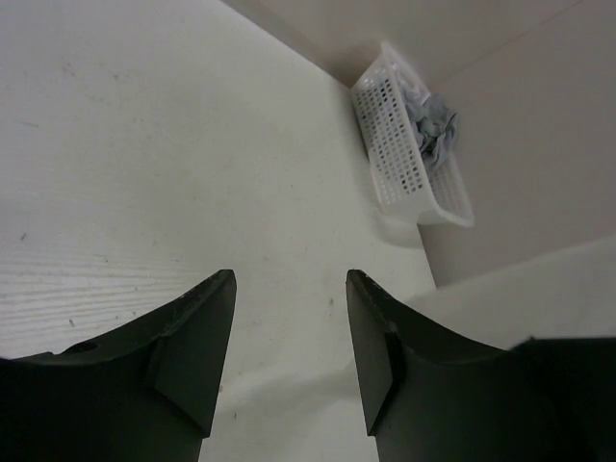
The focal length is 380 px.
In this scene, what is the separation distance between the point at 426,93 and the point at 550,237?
392mm

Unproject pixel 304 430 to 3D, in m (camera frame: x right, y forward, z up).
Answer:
(0.004, 0.375, -0.196)

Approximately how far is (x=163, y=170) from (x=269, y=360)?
20.8cm

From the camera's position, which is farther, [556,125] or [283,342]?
[556,125]

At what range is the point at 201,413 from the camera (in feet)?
0.348

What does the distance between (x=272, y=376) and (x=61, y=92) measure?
1.014ft

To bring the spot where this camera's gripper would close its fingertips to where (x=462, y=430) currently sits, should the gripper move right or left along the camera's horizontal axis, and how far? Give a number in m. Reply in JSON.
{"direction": "right", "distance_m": 0.028}

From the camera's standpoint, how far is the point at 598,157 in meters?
0.655

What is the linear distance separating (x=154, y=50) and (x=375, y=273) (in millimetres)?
424

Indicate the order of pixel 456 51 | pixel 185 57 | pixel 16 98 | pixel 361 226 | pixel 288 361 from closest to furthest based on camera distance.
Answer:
pixel 16 98
pixel 288 361
pixel 185 57
pixel 361 226
pixel 456 51

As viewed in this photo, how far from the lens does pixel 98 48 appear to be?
33.7 cm

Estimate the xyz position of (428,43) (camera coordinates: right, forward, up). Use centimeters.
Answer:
(25.1, 72.9, 37.7)

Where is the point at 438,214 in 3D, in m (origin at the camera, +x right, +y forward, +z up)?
(0.231, 0.628, 0.037)

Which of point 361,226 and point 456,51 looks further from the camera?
point 456,51

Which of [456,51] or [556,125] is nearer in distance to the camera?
[556,125]

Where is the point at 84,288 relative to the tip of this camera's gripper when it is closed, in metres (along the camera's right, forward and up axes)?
(-0.148, 0.114, -0.020)

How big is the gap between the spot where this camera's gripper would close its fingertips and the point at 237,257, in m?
0.241

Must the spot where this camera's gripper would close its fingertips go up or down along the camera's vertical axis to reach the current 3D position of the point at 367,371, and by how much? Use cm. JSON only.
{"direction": "down", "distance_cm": 2.3}

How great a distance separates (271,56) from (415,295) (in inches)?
18.55

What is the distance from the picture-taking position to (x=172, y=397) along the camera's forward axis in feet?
0.273

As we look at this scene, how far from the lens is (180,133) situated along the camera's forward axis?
1.242 ft

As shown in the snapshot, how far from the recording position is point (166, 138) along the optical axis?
14.25 inches

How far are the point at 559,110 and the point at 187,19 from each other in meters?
0.671

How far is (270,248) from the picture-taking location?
16.76 inches

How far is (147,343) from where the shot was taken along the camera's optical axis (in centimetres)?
7.7

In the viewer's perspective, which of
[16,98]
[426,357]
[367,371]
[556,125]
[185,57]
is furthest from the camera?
[556,125]

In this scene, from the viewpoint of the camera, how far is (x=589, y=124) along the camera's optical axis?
666 millimetres
